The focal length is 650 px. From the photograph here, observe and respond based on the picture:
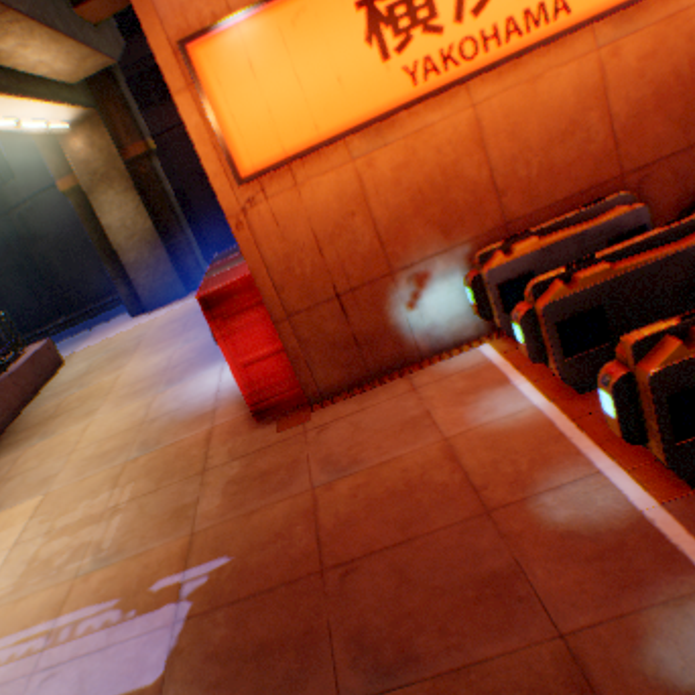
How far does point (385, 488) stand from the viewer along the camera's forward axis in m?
6.54

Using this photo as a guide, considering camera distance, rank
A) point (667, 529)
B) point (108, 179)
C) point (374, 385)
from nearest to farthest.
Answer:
point (667, 529) < point (374, 385) < point (108, 179)

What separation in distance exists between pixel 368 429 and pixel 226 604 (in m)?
2.94

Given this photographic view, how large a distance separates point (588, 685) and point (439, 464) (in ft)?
9.73

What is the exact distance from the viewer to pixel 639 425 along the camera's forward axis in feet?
16.9

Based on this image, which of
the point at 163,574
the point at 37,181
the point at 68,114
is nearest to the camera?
the point at 163,574

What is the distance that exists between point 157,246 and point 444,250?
1471 cm

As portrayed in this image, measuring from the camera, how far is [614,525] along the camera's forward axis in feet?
16.4

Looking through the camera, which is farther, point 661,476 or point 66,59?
point 66,59

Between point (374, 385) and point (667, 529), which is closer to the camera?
point (667, 529)

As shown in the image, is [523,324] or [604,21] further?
[604,21]

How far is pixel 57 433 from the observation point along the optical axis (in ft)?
42.1

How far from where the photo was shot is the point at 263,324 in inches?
354

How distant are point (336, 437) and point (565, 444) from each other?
2.81 meters

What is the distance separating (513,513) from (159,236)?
59.8ft

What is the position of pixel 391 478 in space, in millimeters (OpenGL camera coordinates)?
(425, -1382, -6678)

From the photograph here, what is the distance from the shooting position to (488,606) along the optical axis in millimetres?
4616

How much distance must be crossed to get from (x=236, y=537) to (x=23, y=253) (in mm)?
32374

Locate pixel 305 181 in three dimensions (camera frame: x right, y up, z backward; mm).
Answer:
(-567, 1998, -8371)

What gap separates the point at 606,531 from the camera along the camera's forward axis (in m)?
4.95

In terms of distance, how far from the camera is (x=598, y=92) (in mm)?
8519

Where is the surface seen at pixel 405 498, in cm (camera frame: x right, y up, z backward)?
(54, -149, -625)

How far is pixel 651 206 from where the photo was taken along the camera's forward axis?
900cm
